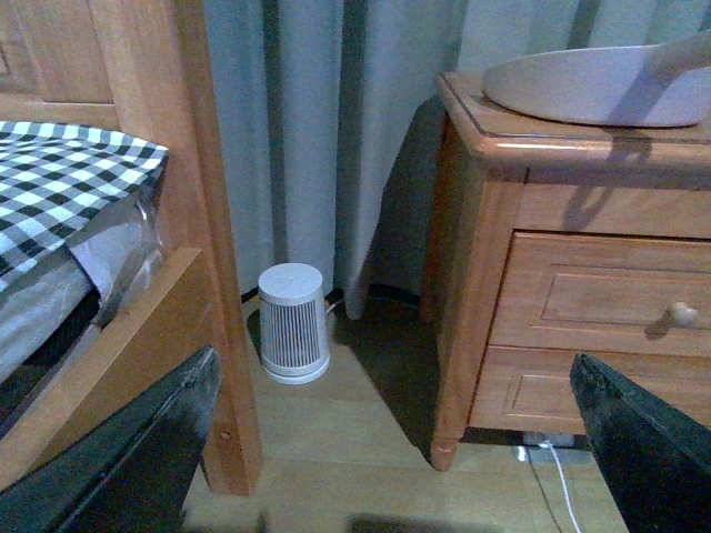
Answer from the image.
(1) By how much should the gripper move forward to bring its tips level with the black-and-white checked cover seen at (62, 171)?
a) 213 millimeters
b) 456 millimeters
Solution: a
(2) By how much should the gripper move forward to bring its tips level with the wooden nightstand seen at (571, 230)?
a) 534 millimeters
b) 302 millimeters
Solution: b
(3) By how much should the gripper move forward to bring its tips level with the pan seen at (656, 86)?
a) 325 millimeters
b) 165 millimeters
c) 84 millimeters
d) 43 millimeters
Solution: a
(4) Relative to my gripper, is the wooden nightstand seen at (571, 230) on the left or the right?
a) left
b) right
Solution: b
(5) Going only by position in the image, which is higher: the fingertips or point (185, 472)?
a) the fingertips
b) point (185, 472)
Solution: a
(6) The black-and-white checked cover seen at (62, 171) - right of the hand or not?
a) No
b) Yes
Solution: a
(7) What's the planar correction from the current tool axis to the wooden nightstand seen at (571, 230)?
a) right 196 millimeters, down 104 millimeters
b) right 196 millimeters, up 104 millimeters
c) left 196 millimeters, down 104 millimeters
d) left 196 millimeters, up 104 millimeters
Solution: a
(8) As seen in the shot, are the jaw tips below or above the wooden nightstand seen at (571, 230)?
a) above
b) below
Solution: b
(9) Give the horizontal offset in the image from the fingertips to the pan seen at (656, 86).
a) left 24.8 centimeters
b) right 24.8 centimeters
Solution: b
